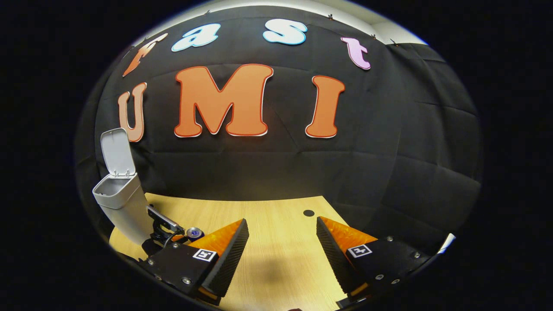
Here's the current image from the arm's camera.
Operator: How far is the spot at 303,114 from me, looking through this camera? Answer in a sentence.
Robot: Its depth is about 0.597 m.
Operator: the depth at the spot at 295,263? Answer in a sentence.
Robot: I'd estimate 0.395 m.
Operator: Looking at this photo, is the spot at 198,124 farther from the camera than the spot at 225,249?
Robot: Yes
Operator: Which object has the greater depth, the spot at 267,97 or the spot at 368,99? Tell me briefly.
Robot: Probably the spot at 368,99.
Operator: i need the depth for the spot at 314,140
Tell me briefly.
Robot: 0.665 m.
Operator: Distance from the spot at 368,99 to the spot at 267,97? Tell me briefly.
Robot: Estimated: 0.612 m.
